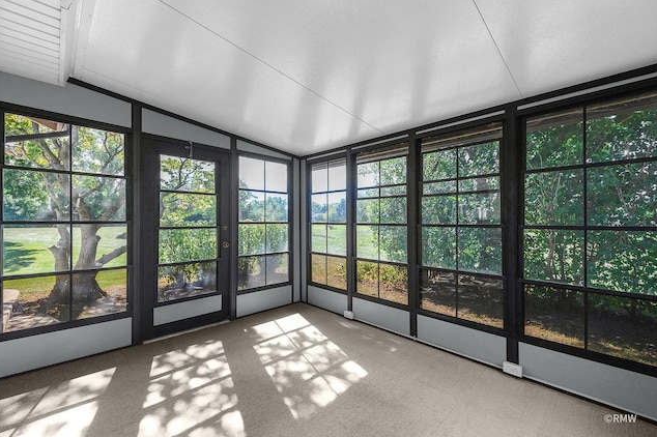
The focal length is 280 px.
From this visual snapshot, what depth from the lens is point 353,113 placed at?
3.04 m

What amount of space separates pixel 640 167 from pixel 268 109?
322 cm

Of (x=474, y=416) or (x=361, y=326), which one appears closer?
(x=474, y=416)

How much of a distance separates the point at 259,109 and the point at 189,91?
2.33ft

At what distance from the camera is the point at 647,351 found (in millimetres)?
2035

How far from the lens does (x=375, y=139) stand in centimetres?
377

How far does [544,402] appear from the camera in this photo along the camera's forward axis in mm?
2175

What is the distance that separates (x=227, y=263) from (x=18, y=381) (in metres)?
2.11

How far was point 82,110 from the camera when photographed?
286 centimetres

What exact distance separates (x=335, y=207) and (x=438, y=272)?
70.6 inches

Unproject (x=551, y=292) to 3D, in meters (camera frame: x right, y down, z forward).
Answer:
(1.92, 0.64, 2.45)

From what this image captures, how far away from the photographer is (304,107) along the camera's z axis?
299cm

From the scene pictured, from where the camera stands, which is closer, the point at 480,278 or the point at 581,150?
the point at 581,150

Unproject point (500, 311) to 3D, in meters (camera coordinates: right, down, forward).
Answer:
(1.63, 0.89, 2.71)

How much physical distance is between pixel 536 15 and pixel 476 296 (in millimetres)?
2338

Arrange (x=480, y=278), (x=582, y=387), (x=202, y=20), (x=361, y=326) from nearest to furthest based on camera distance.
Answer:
(x=202, y=20), (x=582, y=387), (x=480, y=278), (x=361, y=326)

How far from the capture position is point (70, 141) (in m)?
2.84

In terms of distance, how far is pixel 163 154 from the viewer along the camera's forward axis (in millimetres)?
3401

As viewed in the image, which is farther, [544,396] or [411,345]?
[411,345]

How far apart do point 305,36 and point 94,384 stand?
3237 millimetres

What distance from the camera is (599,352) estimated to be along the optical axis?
2.20 m

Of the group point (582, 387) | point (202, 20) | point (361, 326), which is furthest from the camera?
point (361, 326)

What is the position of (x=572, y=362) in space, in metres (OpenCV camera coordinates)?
(1.95, 1.16, 2.28)
